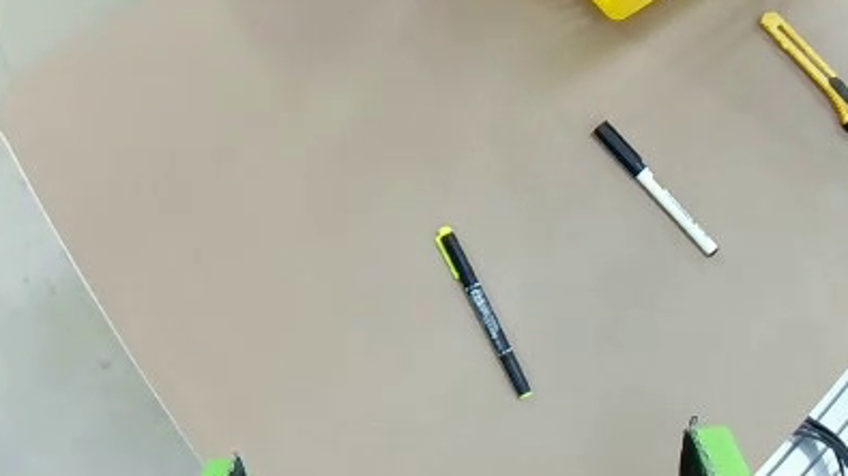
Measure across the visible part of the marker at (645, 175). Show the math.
Physical size ≈ 13.7 cm
Edge pixels: (599, 125), (715, 251)
Apparent size = √((715 − 599)² + (251 − 125)²) = 171 px
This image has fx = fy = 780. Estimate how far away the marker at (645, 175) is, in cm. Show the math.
Distance = focal length × physical size ÷ apparent size = 780 × 13.7 ÷ 171 = 62.5 cm
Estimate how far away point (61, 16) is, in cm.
155.8
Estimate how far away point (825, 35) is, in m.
0.686
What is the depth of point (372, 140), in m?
0.580
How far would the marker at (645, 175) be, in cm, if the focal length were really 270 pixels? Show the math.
Distance = focal length × physical size ÷ apparent size = 270 × 13.7 ÷ 171 = 21.6 cm
